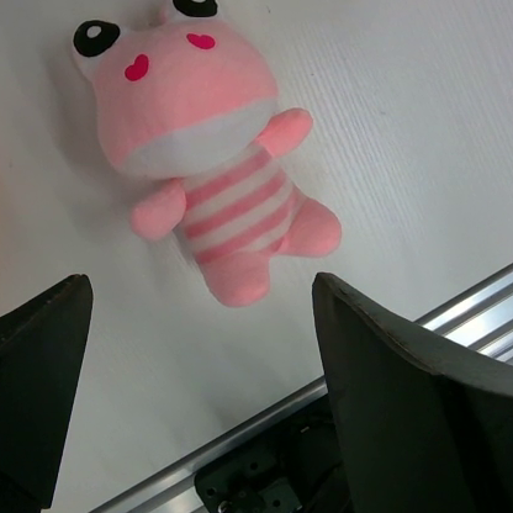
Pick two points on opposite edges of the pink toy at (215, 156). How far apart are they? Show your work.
Physical size ≈ 18.2 cm
Opposite edges: (161, 14), (267, 291)
Size in pixels = √((267 - 161)² + (291 - 14)²) = 297 px
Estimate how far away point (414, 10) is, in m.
0.36
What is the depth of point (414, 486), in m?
0.08
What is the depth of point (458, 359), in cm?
8.0
